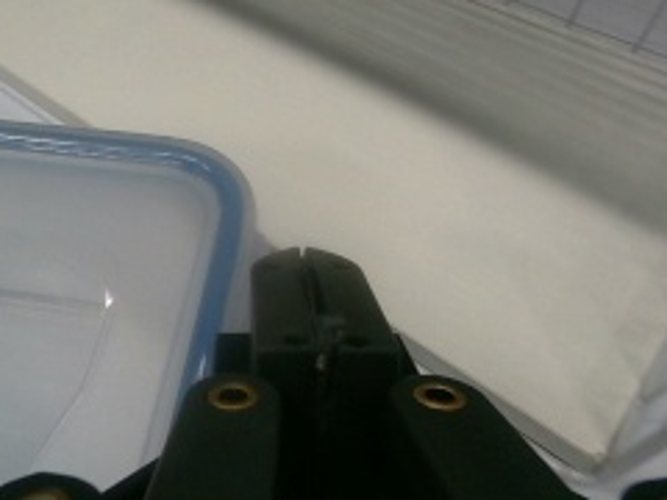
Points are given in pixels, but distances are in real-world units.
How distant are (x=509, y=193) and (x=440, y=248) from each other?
0.033 metres

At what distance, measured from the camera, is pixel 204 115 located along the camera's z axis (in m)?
0.216

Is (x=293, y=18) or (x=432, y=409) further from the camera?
(x=293, y=18)

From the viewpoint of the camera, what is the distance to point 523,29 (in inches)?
10.20

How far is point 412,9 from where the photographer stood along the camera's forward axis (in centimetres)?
26.3

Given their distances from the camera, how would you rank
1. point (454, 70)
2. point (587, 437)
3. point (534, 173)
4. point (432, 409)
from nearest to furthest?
point (432, 409)
point (587, 437)
point (534, 173)
point (454, 70)

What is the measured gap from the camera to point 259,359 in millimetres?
78

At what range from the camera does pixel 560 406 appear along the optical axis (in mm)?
158

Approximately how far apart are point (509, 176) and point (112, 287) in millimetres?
131

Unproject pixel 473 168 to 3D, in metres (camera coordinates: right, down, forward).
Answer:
(0.045, -0.027, 0.208)

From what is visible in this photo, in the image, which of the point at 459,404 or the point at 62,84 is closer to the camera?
the point at 459,404

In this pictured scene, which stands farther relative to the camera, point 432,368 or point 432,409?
point 432,368

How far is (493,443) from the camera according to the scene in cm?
6.6

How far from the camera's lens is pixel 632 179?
0.210 meters

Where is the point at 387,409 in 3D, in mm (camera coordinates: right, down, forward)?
(6, 19, 74)

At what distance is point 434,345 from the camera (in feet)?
0.544

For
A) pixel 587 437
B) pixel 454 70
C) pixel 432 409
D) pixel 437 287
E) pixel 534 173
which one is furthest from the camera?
pixel 454 70

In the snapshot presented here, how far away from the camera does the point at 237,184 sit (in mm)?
190

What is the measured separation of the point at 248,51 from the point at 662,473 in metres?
0.193

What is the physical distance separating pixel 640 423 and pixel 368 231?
3.37 inches

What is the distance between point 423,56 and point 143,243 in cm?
13.3

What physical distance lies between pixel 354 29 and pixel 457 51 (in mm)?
42

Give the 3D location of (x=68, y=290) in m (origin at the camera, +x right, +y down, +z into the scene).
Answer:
(-0.078, 0.012, 0.167)
